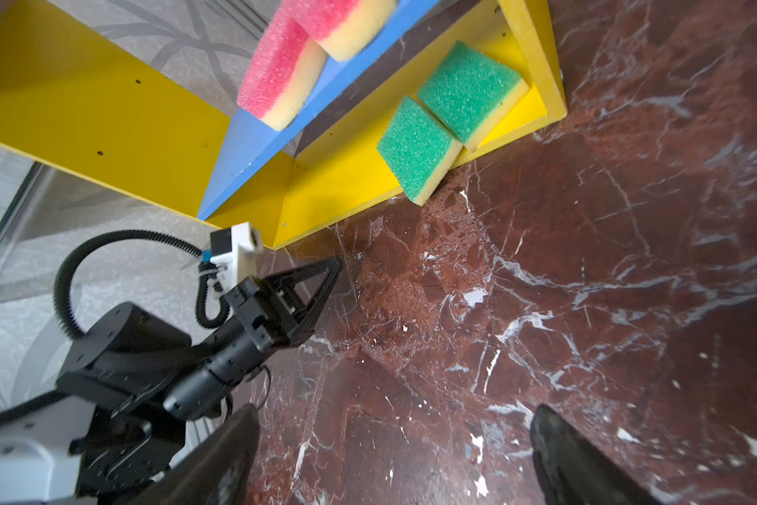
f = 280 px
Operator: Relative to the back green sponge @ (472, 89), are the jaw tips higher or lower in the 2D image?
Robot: Lower
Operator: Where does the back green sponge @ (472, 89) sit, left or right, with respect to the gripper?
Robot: Right
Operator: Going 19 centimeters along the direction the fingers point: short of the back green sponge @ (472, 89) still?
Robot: Yes
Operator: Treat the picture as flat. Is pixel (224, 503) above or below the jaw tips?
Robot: Below
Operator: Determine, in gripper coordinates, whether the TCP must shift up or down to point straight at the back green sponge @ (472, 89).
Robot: Up
